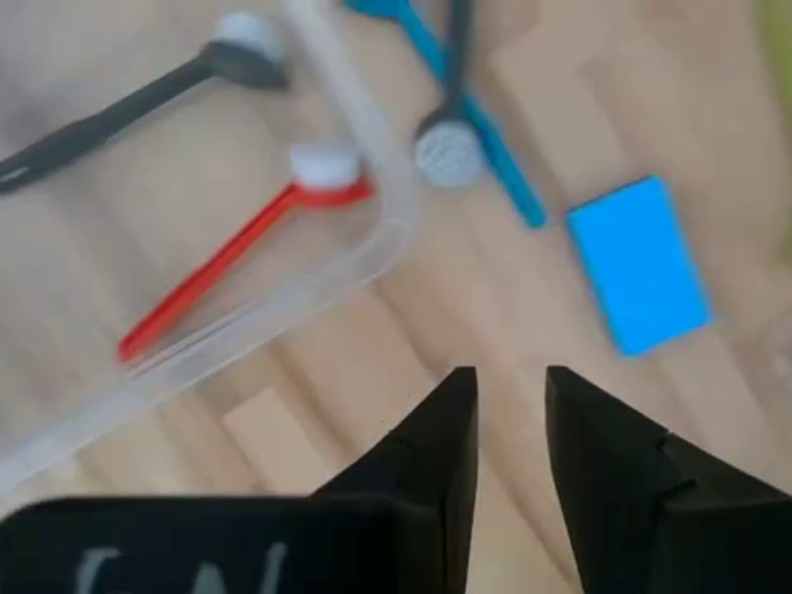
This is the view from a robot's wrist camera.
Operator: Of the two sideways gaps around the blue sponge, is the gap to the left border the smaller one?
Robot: no
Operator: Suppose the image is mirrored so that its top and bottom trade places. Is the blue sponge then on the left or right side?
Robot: right
